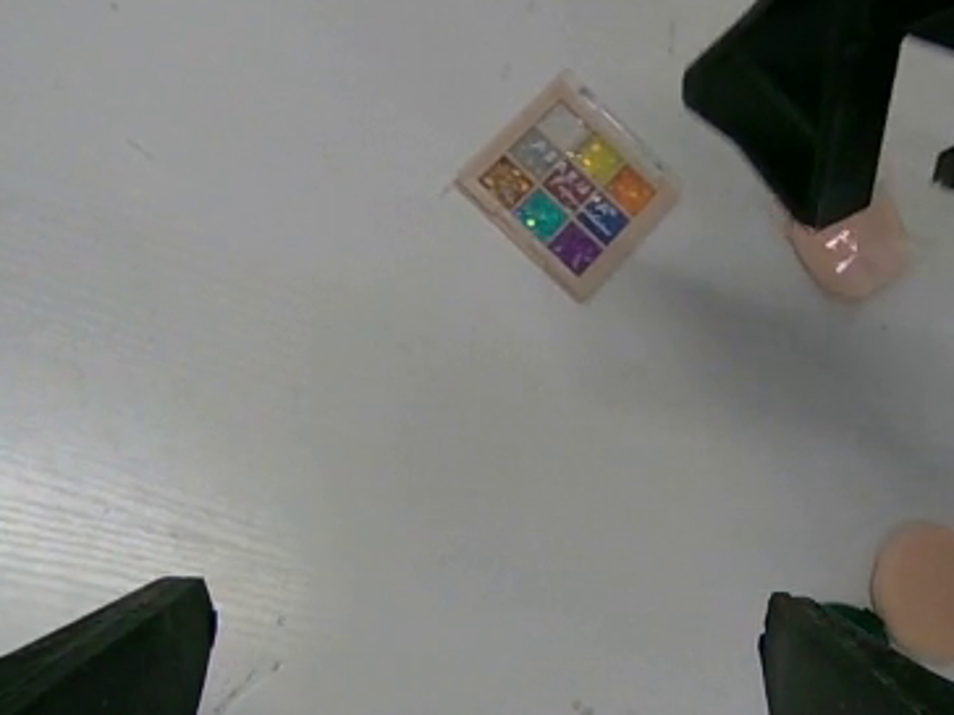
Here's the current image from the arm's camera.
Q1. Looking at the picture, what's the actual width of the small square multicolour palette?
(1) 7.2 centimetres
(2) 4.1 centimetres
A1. (1)

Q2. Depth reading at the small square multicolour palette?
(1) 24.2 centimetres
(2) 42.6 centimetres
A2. (2)

